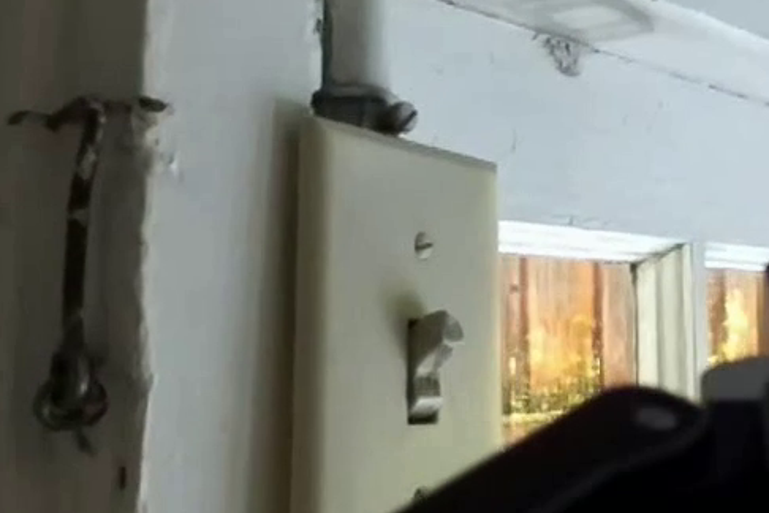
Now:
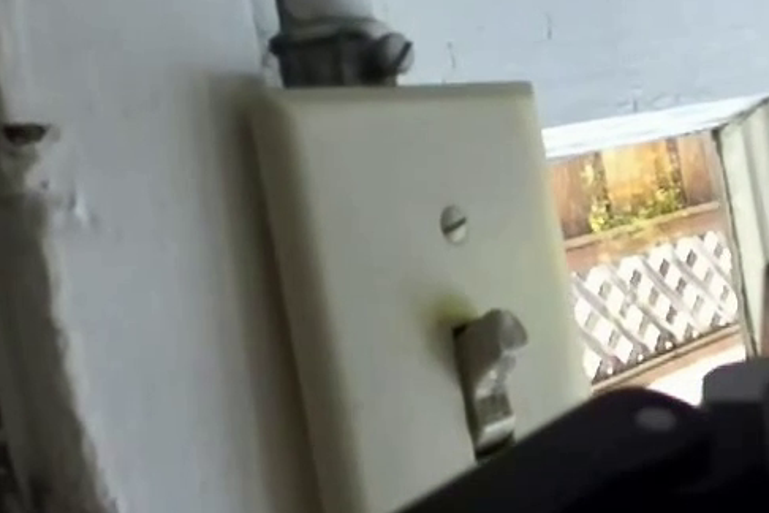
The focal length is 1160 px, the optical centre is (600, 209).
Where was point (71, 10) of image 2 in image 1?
[198, 32]
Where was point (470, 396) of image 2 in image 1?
[412, 373]
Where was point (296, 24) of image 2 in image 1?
[335, 84]
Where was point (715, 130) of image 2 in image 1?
[634, 264]
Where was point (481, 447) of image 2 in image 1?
[414, 414]
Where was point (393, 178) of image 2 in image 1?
[387, 200]
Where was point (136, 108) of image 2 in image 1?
[224, 108]
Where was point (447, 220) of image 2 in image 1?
[419, 241]
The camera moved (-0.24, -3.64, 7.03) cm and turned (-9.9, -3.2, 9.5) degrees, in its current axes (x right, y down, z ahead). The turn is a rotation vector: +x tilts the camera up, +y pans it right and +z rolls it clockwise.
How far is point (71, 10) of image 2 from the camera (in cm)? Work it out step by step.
Same point in image 1: (198, 32)
Lens distortion: small
Corrected for the turn = (198, 32) rotated by (9.9, 3.2, -9.5) degrees = (215, -108)
Parallax in x = 215 - 71 = 144 px
Pixels from centre = 215 - 600 = -385 px
Depth = (focal length * move right - pixels from centre * move ahead) / parallax = (1160 * (-0.24) - (-385) * 7.03) / 144 = (-278.4 - (-2706.55)) / 144 = 2428.15 / 144 = 16.9 cm
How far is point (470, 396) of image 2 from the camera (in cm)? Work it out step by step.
Same point in image 1: (412, 373)
Lens distortion: small
Corrected for the turn = (412, 373) rotated by (9.9, 3.2, -9.5) degrees = (492, 195)
Parallax in y = 195 - 396 = -201 px
Pixels from centre = 195 - 209 = -14 px
Depth = (focal length * move down - pixels from centre * move ahead) / parallax = (1160 * (-3.64) - (-14) * 7.03) / (-201) = (-4222.4 - (-98.42)) / (-201) = -4123.98 / (-201) = 20.5 cm
